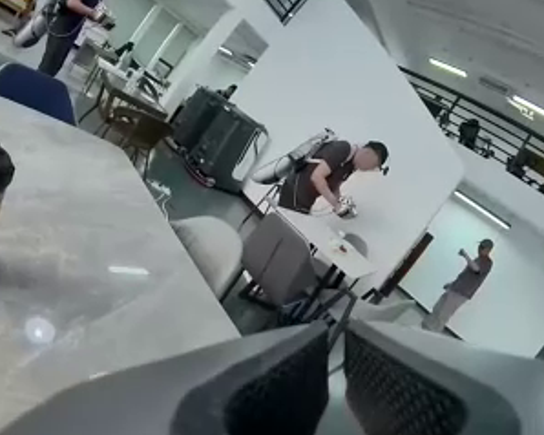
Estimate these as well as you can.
What depth would a depth sensor at the camera report for point 303,112? Answer in centimeters.
334

Measure point 198,150 to point 303,112, straight line. Answer in centimeters.
144

Estimate the camera's range to point 533,326. Answer in centimeters.
277

what is distance between point 391,165 and point 261,251
Answer in centimeters.
199

Need to know if point 198,150 is further from the camera than point 391,165. Return a boolean.
True

Give me the depth of point 261,251. Answer in centimeters.
147

Need depth of point 108,234 from the camera. Answer in centimeters.
62

the depth at point 267,132? Answer in centimeters.
360

